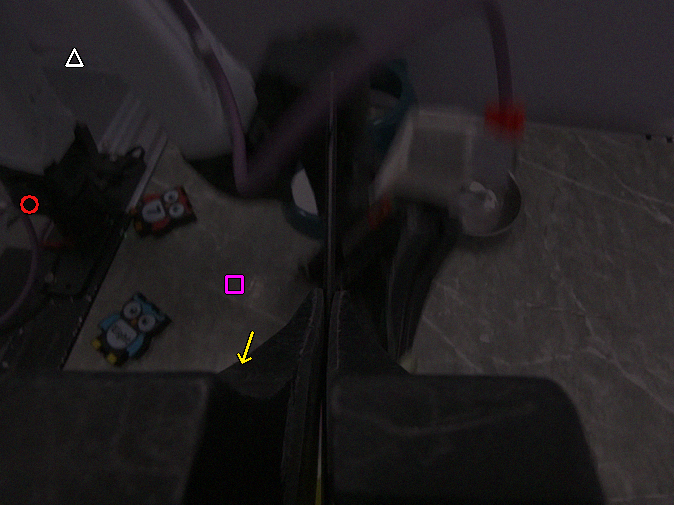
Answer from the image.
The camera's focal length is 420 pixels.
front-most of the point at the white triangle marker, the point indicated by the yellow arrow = point indicated by the yellow arrow
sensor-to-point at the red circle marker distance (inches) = 16.0
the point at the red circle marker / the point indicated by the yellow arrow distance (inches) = 17.3
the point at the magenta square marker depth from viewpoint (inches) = 18.6
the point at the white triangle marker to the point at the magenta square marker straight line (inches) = 19.5
